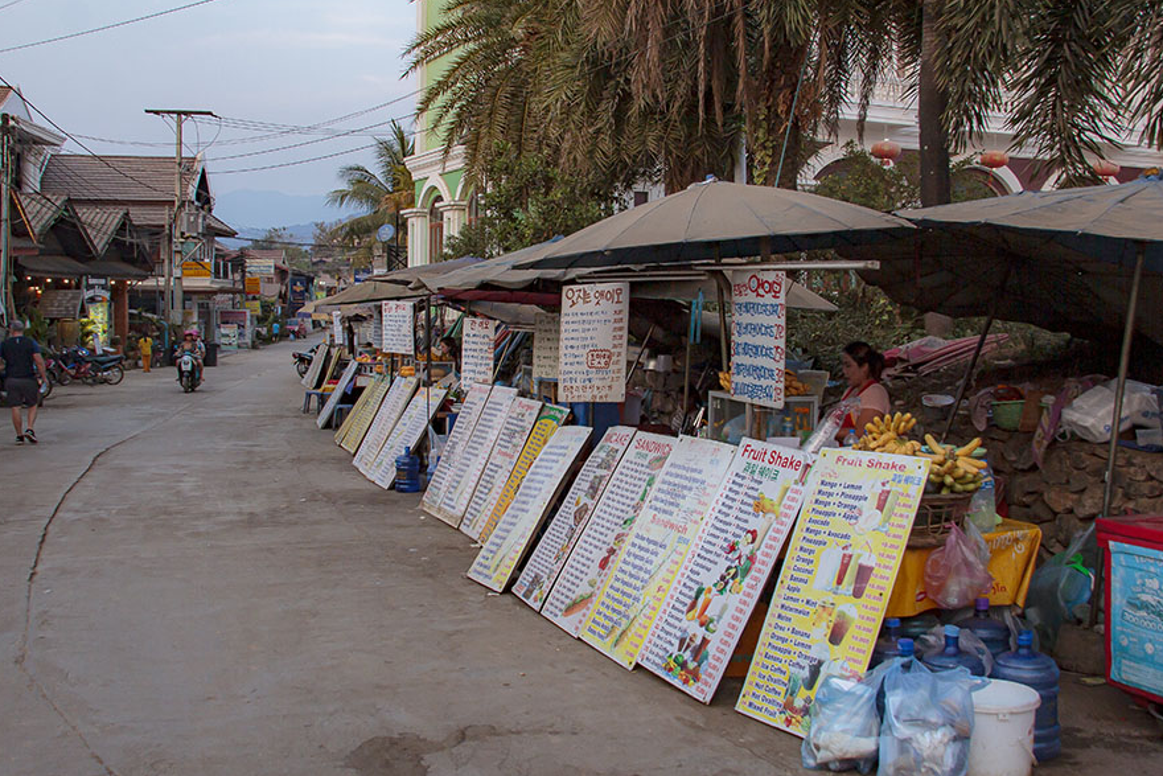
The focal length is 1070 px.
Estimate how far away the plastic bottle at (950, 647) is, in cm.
466.8
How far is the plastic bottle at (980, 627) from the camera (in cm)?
497.7
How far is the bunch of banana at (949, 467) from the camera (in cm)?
507.0
